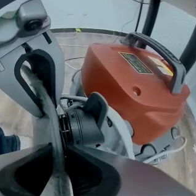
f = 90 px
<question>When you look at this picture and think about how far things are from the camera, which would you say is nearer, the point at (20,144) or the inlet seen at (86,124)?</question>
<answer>the inlet seen at (86,124)</answer>
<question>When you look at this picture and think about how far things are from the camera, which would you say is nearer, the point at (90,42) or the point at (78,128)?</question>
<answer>the point at (78,128)</answer>
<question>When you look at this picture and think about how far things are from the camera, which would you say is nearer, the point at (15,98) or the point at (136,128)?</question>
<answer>the point at (15,98)</answer>
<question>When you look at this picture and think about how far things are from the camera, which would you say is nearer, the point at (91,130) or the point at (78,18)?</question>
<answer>the point at (91,130)</answer>
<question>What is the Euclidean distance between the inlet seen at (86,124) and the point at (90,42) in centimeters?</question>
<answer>142.0 cm</answer>
